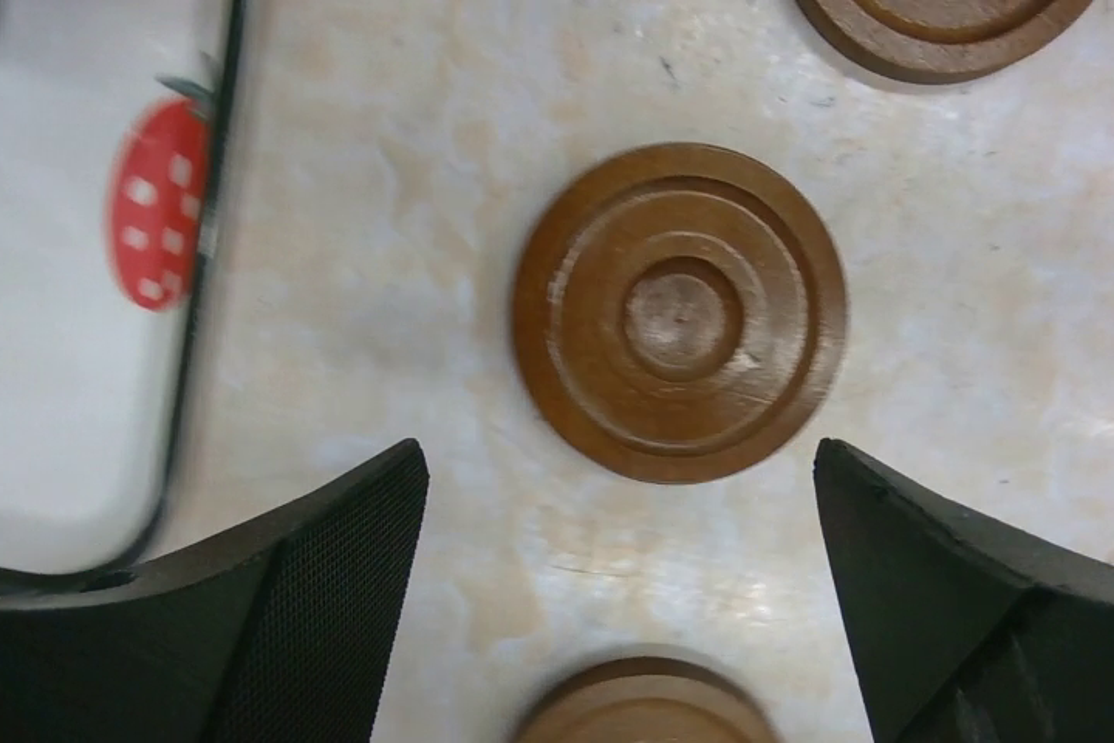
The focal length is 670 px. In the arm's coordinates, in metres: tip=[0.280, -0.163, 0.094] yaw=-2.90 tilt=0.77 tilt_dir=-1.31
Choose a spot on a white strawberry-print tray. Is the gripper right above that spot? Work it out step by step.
White strawberry-print tray: pixel (82, 73)
Spot straight below the gripper: (623, 408)
Offset right in the picture ≈ -0.170 m
Offset up in the picture ≈ 0.106 m
Picture right, in the arm's axes = (cos(yaw), sin(yaw)) = (cos(-2.90), sin(-2.90)) = (-0.971, -0.239)
Picture up, in the arm's axes = (-sin(yaw), cos(yaw)) = (0.239, -0.971)
Move = offset right · picture right + offset up · picture up = -0.170 · (-0.971, -0.239) + 0.106 · (0.239, -0.971) = (0.190, -0.062) m
Goal = tip + move = (0.280, -0.163) + (0.190, -0.062) = (0.470, -0.225) m
Length of the move = √(0.190² + (-0.062)²) = 0.200 m
Lined up (within 0.02 m)? 0.200 ≥ 0.02, so no
